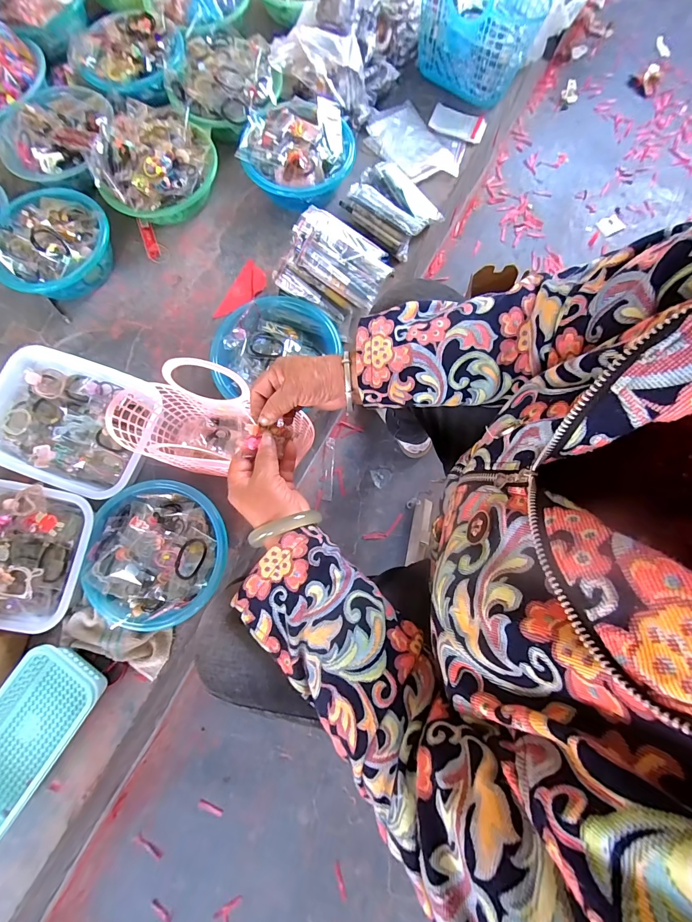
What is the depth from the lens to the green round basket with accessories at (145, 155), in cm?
74.8
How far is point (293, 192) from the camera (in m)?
0.715
